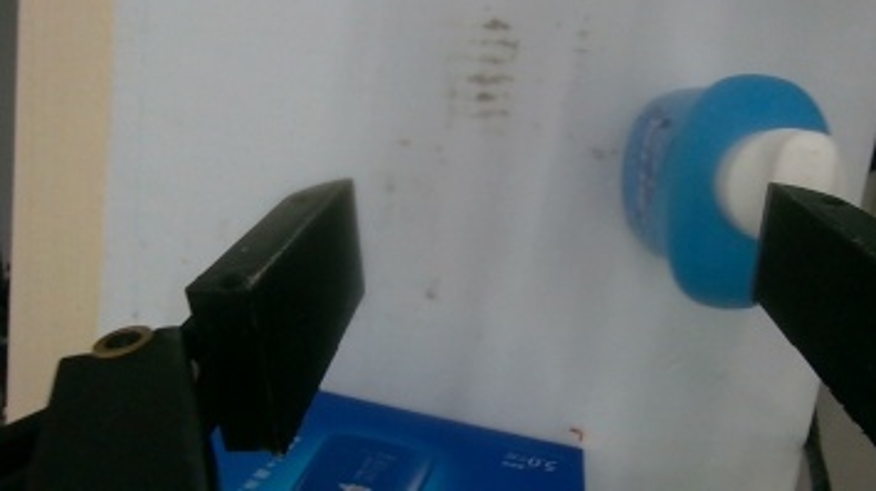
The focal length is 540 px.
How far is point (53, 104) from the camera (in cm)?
39.7
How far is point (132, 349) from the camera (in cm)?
6.7
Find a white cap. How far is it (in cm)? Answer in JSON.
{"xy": [788, 156], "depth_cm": 14.3}
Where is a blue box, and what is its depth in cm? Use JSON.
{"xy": [366, 447], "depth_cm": 31.6}
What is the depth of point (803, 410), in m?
0.342
